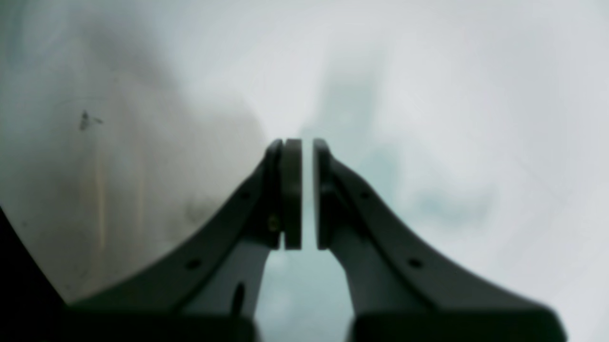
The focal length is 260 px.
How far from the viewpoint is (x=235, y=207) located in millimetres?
76

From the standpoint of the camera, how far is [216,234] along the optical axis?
0.217 feet

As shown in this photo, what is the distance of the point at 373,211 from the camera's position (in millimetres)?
73

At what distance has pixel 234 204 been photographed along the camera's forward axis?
3.05 inches

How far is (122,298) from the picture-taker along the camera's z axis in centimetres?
4.8

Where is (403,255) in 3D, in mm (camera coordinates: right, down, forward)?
(22, 19, 59)

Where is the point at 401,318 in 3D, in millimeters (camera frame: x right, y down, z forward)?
(14, 22, 38)

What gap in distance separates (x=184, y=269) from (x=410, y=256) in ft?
0.16

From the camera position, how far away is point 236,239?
0.07m

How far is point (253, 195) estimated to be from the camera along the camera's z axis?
8.1cm

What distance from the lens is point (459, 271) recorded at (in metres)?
0.06

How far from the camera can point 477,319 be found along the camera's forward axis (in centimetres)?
3.9

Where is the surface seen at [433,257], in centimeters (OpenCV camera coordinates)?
(2.9, 2.0, 6.0)
